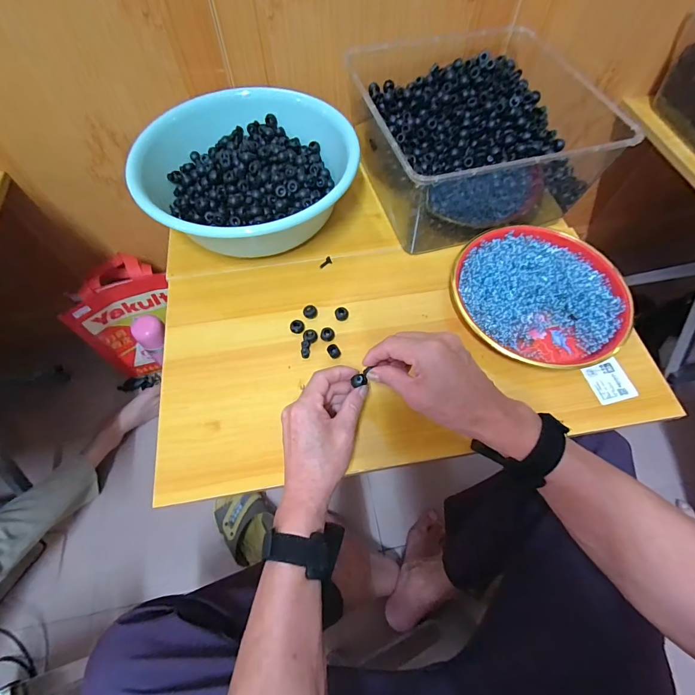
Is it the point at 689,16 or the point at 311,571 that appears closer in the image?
the point at 311,571

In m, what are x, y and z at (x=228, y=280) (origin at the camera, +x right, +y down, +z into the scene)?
(-0.164, -0.093, 0.514)

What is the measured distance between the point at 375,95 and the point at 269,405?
46.6cm

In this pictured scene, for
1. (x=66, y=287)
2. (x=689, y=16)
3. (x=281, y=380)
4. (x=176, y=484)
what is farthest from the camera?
(x=66, y=287)

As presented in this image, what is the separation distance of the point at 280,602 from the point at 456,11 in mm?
734

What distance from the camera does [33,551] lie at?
2.309ft

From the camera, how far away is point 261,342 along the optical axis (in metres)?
0.466

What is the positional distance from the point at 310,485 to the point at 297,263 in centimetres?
31.6

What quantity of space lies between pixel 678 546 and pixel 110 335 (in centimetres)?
93.9

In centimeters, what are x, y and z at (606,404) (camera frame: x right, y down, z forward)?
(29.9, 6.5, 43.2)

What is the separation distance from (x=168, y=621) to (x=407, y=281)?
52.8 centimetres

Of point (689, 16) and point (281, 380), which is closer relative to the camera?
point (281, 380)

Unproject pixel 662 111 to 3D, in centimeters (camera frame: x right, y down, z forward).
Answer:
(54.6, -40.9, 64.6)

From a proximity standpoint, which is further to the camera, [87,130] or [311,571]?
[87,130]

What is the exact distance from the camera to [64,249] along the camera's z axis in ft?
2.601

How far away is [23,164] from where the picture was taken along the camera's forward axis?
23.00 inches

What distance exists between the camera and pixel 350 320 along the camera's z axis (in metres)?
0.484

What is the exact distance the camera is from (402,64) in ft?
1.827

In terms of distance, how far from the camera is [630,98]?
0.673 meters

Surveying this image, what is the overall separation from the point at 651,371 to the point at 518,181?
295 mm

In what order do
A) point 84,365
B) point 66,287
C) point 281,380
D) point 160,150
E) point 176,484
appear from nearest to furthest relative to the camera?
point 176,484
point 281,380
point 160,150
point 66,287
point 84,365

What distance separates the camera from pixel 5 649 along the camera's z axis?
2.241 feet

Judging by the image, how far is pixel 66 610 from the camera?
702 millimetres
